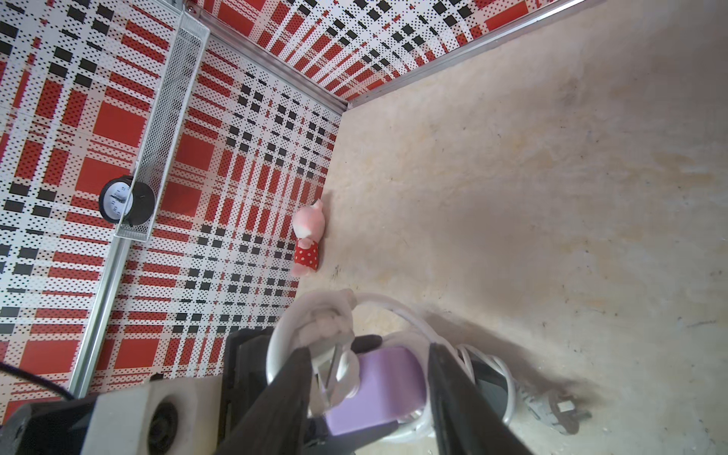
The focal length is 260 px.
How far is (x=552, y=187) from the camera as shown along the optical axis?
0.319 m

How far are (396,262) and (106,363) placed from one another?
0.709m

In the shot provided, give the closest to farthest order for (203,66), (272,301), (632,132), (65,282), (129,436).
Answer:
(129,436) < (632,132) < (65,282) < (203,66) < (272,301)

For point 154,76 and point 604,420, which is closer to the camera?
point 604,420

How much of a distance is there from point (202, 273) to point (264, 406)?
75.0 cm

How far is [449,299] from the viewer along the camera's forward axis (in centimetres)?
39.0

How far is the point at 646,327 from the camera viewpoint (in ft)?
0.769

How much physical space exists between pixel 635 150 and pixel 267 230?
781mm

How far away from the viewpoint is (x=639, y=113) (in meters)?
0.272

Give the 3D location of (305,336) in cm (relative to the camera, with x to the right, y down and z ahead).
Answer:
(-2.9, 5.0, 12.2)

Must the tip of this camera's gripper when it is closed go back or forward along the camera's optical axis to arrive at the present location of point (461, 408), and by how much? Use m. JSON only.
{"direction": "back", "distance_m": 0.029}

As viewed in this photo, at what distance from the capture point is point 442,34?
1.705 ft

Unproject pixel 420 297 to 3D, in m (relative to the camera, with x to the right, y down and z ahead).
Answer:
(0.091, 0.117, 0.431)

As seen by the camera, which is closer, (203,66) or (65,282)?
(65,282)

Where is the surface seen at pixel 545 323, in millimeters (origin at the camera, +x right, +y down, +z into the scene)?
(205, 107, 292)

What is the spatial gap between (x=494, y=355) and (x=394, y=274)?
0.205m

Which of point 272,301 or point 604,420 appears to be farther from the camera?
point 272,301

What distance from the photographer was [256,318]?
784 mm

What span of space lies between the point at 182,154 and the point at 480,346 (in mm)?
745

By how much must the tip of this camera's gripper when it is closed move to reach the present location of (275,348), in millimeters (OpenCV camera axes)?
(-43, 3, 23)

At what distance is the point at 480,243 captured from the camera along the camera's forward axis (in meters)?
0.372

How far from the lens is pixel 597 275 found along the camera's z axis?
0.268m

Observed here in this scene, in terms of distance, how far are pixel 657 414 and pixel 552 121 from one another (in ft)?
0.996

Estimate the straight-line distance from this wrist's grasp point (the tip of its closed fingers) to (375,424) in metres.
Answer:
0.060

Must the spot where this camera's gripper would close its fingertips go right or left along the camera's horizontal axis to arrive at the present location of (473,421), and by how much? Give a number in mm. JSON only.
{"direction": "right", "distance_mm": 25}

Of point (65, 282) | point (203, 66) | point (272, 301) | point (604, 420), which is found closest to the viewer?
point (604, 420)

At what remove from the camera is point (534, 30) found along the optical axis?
387 millimetres
